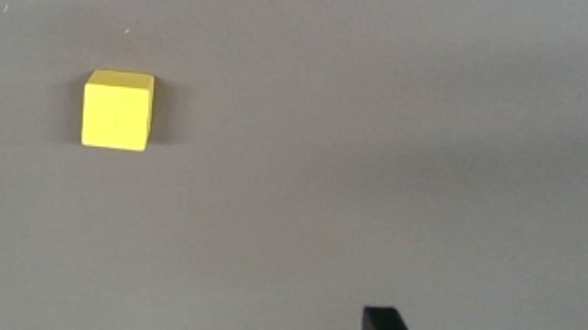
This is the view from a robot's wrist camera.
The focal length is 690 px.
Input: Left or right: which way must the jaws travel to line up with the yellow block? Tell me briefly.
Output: I'm going with left.
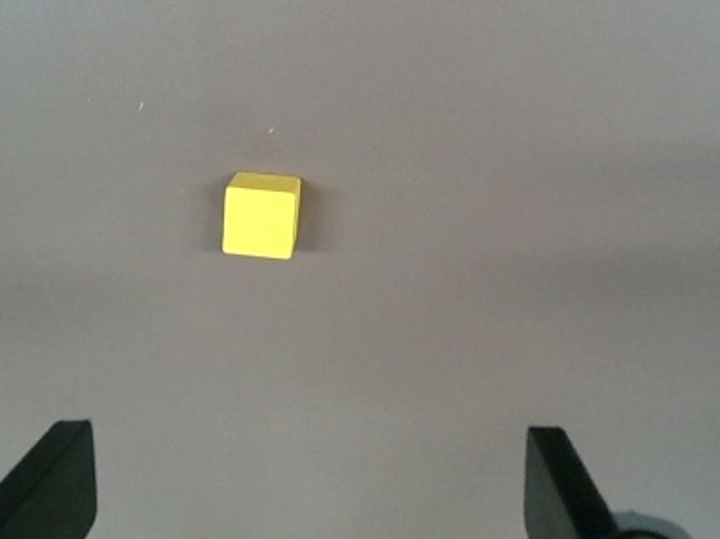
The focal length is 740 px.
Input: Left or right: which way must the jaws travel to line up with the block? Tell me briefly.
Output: I'm going with left.
